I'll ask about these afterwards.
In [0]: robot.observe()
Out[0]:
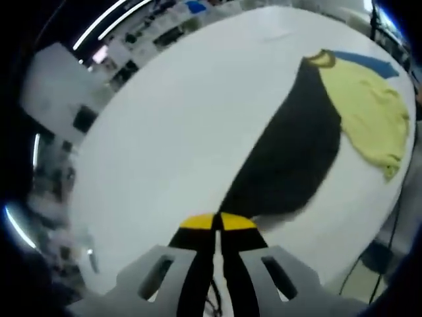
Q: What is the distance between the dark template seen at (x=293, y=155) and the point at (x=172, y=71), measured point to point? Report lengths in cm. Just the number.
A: 51.4
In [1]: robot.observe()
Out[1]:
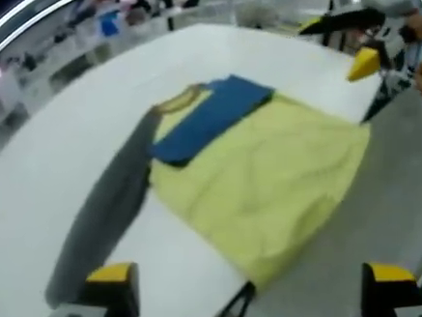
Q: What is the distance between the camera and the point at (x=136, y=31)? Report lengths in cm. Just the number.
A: 193.6
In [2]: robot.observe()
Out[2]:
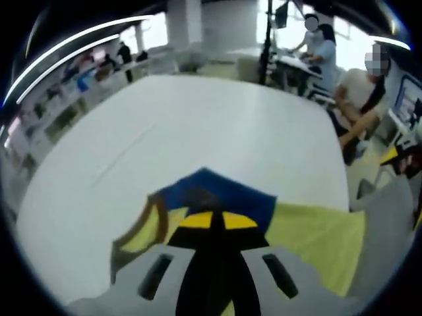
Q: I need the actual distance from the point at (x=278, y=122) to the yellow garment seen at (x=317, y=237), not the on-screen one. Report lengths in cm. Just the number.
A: 33.2
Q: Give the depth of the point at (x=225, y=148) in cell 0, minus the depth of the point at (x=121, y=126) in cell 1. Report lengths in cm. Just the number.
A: -21.2
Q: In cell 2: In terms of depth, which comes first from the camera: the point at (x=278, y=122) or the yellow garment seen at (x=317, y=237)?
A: yellow garment seen at (x=317, y=237)
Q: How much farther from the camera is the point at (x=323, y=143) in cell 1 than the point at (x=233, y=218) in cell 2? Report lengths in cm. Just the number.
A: 23.2
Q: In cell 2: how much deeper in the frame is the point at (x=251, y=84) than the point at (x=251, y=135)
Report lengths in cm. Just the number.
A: 25.7
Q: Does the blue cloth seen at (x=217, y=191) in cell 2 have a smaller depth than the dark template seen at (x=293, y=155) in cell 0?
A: Nope.
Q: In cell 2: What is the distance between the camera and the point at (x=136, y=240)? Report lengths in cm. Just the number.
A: 17.4
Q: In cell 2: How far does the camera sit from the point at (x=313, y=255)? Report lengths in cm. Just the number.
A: 14.5
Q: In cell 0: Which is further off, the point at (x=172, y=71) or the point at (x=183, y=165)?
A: point at (x=172, y=71)
